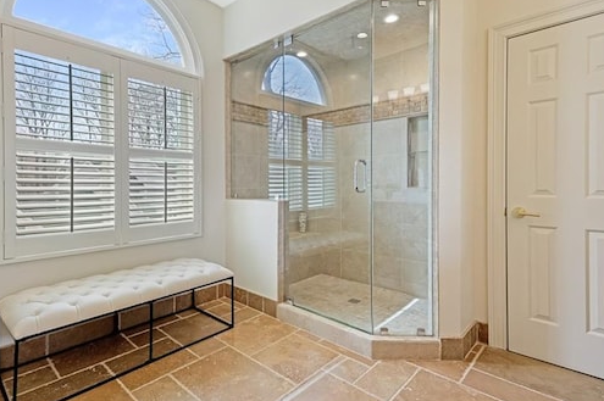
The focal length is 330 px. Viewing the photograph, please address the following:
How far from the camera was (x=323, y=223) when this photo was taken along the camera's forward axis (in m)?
3.45

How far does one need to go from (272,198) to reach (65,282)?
5.57ft

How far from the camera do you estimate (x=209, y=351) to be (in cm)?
217

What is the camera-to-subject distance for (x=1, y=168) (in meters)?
1.82

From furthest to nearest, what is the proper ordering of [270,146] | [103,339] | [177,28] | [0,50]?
[270,146] > [177,28] > [103,339] > [0,50]

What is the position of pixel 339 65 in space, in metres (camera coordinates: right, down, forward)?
(0.37, -1.34, 3.20)

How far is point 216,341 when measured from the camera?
229 cm

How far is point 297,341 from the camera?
2.32 metres

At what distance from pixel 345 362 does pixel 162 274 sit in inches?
52.5

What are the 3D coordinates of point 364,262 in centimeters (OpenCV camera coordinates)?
(59, 59, 323)

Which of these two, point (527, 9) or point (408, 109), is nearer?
point (527, 9)

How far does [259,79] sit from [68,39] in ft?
5.24

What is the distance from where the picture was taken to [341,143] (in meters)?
3.45

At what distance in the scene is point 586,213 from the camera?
1975mm

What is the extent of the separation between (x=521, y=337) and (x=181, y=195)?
265cm

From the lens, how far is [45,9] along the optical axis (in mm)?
2031

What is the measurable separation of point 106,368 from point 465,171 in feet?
8.17

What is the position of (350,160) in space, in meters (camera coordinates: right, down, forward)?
(0.49, -0.42, 3.36)

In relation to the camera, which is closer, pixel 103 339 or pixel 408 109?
pixel 103 339

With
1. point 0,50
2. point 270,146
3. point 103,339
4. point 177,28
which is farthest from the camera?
point 270,146

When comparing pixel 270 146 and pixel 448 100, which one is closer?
pixel 448 100

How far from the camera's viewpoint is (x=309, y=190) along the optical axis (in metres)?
3.44

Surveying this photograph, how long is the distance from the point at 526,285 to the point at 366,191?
1.43m
